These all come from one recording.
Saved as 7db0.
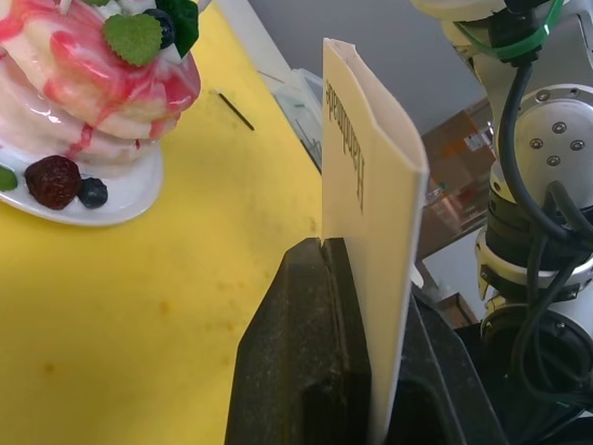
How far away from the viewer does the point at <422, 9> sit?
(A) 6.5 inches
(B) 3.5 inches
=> (A) 6.5 inches
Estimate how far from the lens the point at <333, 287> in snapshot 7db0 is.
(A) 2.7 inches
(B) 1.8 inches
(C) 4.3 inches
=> (A) 2.7 inches
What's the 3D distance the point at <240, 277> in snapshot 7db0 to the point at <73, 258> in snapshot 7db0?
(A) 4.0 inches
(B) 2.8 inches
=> (A) 4.0 inches
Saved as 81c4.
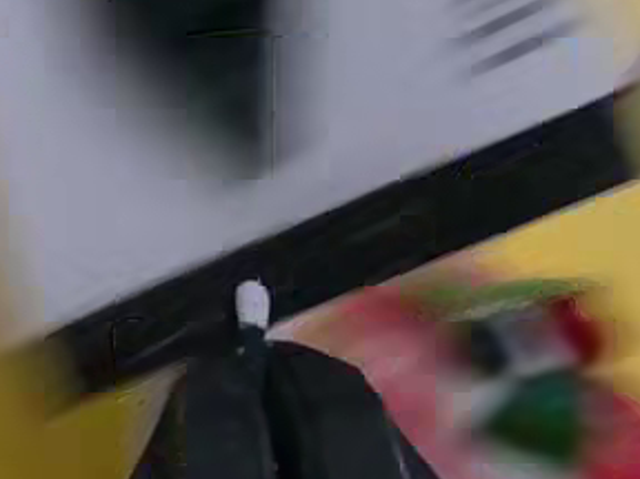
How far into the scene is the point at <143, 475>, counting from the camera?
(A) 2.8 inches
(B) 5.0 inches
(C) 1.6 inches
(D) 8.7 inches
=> (A) 2.8 inches
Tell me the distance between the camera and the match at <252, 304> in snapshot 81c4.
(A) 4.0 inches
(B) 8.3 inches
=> (A) 4.0 inches
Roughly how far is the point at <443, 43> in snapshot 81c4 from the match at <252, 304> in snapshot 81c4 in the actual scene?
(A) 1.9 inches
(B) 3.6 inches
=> (A) 1.9 inches
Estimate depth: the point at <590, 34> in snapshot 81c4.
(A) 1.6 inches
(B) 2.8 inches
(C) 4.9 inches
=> (C) 4.9 inches
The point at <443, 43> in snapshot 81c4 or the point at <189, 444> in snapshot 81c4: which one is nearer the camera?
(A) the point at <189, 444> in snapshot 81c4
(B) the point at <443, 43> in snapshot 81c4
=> (A) the point at <189, 444> in snapshot 81c4
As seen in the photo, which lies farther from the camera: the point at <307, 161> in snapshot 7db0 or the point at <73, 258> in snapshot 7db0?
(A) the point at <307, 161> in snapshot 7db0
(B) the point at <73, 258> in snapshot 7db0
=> (A) the point at <307, 161> in snapshot 7db0
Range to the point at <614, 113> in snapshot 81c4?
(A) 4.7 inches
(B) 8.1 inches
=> (A) 4.7 inches
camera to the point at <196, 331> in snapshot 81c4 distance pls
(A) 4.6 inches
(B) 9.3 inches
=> (A) 4.6 inches
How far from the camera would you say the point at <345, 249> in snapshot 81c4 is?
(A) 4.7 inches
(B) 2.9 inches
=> (A) 4.7 inches
